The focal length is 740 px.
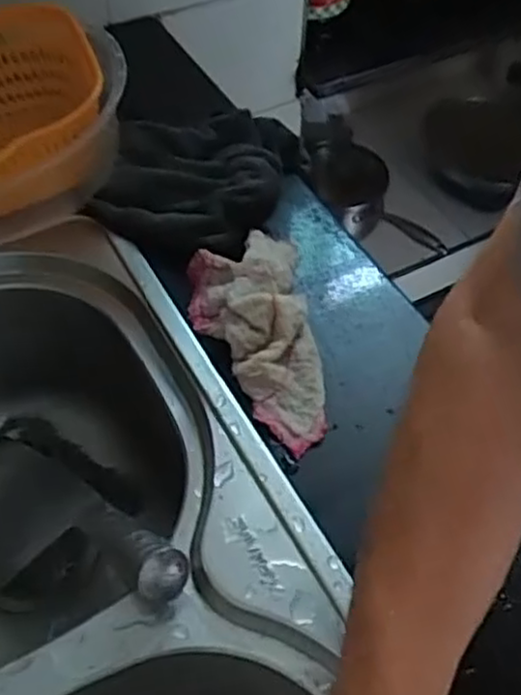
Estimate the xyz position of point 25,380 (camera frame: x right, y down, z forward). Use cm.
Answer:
(-21.2, 3.0, 66.5)

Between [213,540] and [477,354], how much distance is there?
0.663 ft

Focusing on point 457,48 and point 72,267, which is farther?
point 457,48

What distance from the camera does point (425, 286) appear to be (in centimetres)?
156.3

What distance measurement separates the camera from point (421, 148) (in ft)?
5.376

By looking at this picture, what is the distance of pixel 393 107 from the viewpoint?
1583 millimetres

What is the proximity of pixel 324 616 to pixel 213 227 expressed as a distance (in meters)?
0.299

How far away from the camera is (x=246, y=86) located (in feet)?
3.465

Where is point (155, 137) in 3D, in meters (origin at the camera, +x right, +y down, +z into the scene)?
(-0.088, -0.176, 0.616)

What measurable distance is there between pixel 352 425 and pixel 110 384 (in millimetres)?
286

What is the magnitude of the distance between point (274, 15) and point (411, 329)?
576 millimetres

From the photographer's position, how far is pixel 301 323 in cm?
52.1

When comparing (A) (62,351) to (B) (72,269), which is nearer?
(B) (72,269)

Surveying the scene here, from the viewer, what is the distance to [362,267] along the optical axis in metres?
0.585

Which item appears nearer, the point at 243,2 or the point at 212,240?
the point at 212,240

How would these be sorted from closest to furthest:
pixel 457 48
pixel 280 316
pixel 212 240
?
pixel 280 316, pixel 212 240, pixel 457 48

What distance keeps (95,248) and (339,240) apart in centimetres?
19.8

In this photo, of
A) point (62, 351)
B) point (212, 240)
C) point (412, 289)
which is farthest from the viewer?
point (412, 289)

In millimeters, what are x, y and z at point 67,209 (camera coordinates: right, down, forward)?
(-153, -109, 583)

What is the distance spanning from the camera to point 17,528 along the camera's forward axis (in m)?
0.531

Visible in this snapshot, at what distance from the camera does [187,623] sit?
1.398 ft

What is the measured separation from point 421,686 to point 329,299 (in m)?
0.310

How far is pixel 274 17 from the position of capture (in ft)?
3.080
